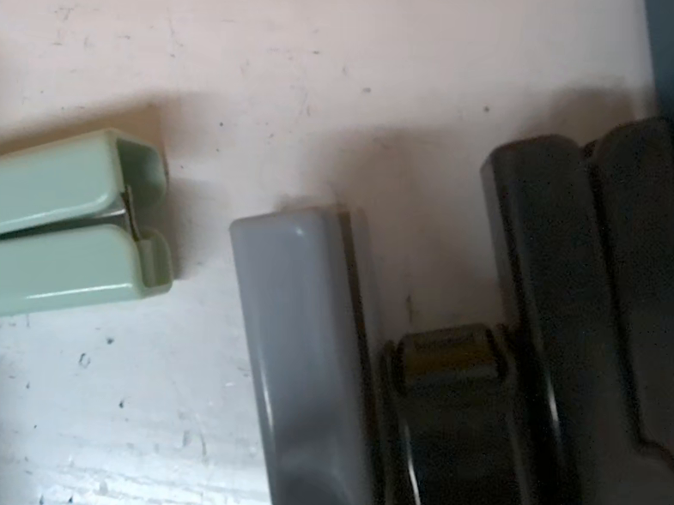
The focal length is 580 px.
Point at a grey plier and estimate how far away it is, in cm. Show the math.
Location: (309, 364)
Endpoints: (270, 499), (374, 485)
Size in the image = sqrt((374 - 270)^2 + (499 - 485)^2) = 105 px
True size: about 2.0 cm
Depth = focal length * true size / size in the image = 580 * 2.0 / 105 = 11.0 cm
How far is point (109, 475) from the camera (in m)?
0.158
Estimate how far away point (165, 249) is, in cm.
14.9
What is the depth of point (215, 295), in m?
0.152
